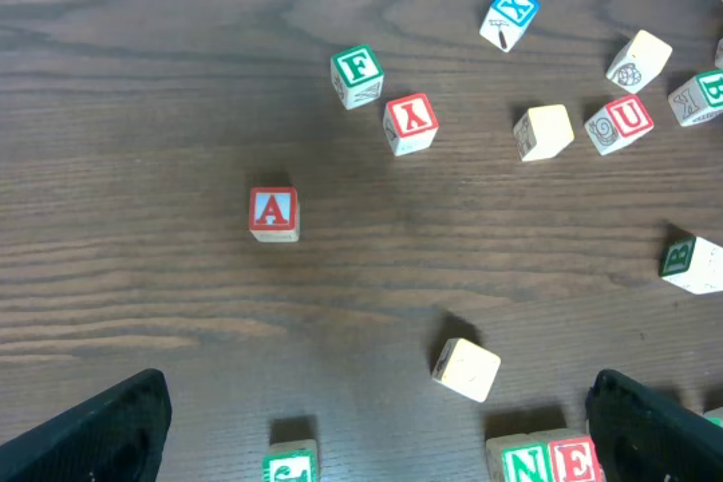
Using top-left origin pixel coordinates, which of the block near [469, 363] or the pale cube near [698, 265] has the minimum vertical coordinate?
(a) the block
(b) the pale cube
b

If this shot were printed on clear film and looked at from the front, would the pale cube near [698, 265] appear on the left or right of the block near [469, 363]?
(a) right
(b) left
a

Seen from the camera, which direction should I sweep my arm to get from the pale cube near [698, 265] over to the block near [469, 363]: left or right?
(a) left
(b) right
a

